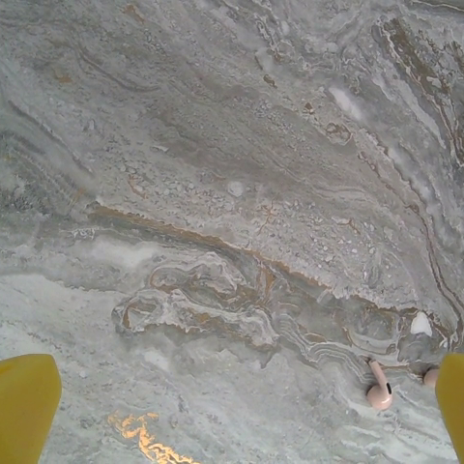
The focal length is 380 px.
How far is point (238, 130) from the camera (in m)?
0.254
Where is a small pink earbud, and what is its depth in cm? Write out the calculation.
Position in the image: (379, 395)
Opposite edges: (379, 364), (379, 409)
Span in the image = 409 − 364 = 45 px
Real span ≈ 3.2 cm
Depth = focal length × real span / span in the image = 380 × 3.2 / 45 = 27.0 cm
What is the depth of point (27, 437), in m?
0.082
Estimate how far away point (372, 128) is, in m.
0.294
